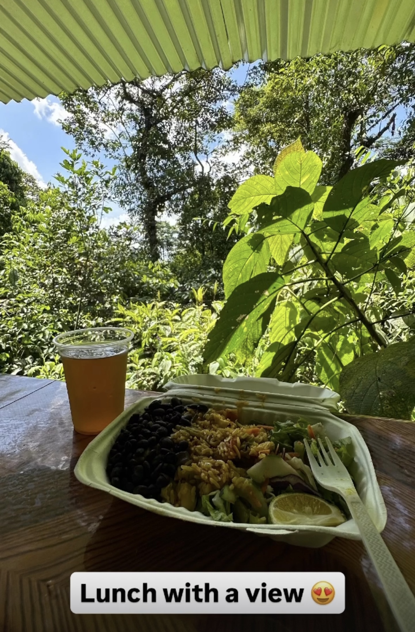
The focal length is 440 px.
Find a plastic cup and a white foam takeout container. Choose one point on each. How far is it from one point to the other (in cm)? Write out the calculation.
Plastic cup: pixel (95, 375), depth: about 39.5 cm
White foam takeout container: pixel (251, 410), depth: about 38.8 cm
Gap across the image: about 14.3 cm
Depth gap = 39.5 - 38.8 = 0.7 cm
Distance = sqrt(gap across the image^2 + depth gap^2) = sqrt(14.3^2 + 0.7^2) = 14.3 cm
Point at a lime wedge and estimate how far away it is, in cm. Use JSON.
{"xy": [304, 510], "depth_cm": 27.4}
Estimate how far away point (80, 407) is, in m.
0.41
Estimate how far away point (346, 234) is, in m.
0.50
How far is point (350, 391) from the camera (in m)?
0.41
